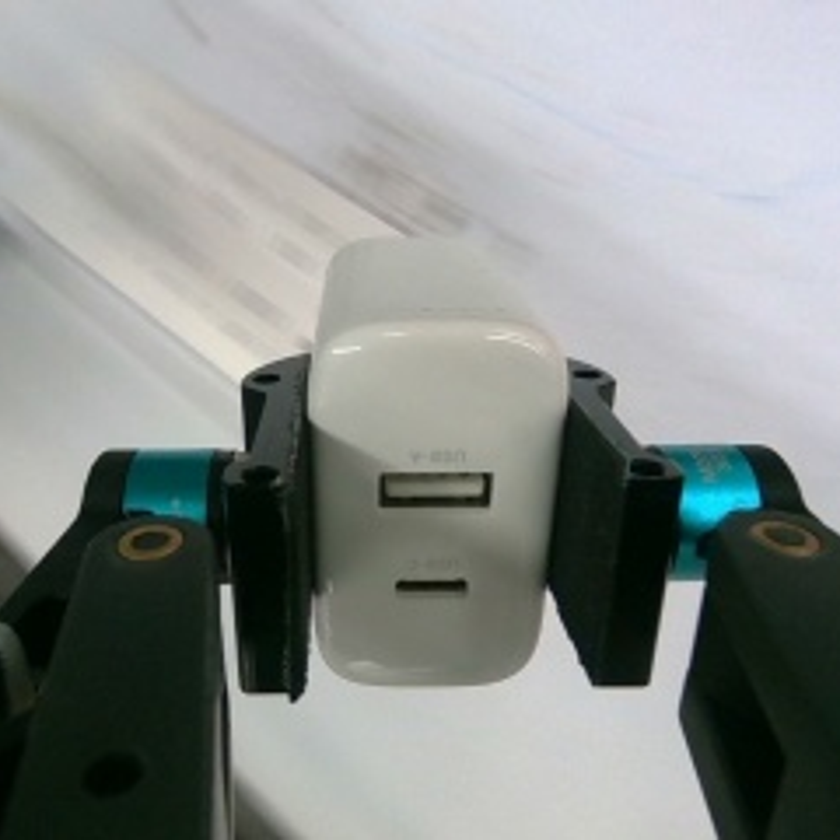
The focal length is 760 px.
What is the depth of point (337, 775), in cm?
30.0
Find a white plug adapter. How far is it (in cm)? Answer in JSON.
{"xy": [435, 400], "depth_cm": 9.4}
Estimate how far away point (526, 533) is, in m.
0.10
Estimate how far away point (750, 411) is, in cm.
27.9
